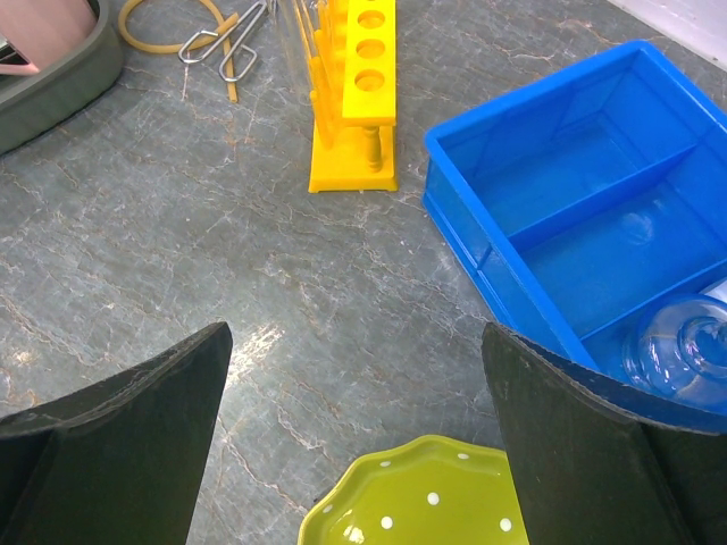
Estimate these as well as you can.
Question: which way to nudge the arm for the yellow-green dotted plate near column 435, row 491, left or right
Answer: right

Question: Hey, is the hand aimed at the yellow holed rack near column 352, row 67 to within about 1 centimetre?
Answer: no

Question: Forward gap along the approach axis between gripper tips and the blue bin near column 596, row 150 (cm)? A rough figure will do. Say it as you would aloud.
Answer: twenty-six centimetres

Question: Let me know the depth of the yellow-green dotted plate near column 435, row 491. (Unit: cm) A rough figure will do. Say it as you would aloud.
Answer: thirty centimetres

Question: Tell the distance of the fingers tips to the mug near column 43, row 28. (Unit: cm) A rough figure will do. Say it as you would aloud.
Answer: forty-two centimetres

